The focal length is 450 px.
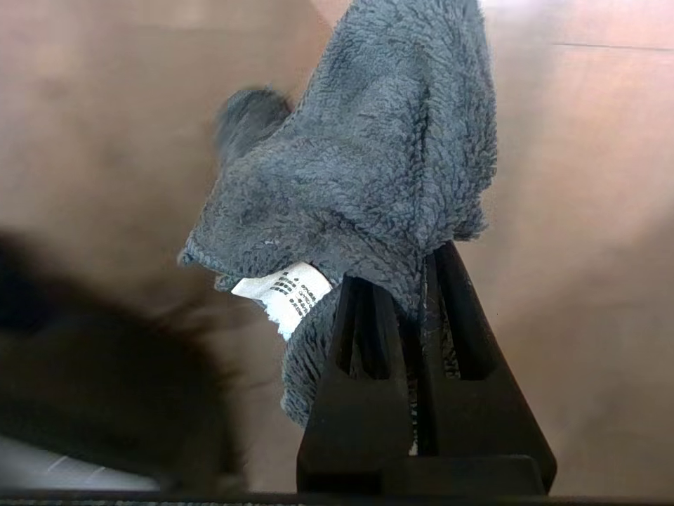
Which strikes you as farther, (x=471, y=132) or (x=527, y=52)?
(x=527, y=52)

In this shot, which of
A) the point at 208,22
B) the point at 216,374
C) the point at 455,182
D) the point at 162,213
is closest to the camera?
the point at 455,182

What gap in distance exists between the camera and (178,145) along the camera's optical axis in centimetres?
41.6

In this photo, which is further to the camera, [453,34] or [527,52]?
[527,52]

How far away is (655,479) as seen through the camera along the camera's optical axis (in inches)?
26.50

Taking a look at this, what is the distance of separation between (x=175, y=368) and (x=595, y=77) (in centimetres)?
51.5

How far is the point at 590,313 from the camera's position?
1.731 ft

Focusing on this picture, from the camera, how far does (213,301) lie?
51.4cm

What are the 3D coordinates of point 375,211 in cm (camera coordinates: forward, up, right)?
(10.7, 1.0, 0.9)

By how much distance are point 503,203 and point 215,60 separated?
29.6 cm

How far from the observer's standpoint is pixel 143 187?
437 millimetres

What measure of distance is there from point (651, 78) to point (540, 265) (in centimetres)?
20.6

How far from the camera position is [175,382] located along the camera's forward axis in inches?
20.02

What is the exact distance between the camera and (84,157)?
0.42 meters

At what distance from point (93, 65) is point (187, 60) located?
7.6 cm

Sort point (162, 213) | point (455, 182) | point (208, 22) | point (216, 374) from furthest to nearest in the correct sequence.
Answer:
point (216, 374)
point (162, 213)
point (208, 22)
point (455, 182)

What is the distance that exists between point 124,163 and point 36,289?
189mm

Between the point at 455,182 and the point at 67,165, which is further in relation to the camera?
the point at 67,165

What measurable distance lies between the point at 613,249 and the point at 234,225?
19.18 inches

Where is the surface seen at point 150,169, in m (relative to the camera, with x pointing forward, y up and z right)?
(0.428, 0.077, -0.171)

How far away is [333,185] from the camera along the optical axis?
0.11 metres

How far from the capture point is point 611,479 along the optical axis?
2.234ft

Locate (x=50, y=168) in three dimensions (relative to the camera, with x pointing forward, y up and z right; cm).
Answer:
(42.6, 7.7, -26.0)
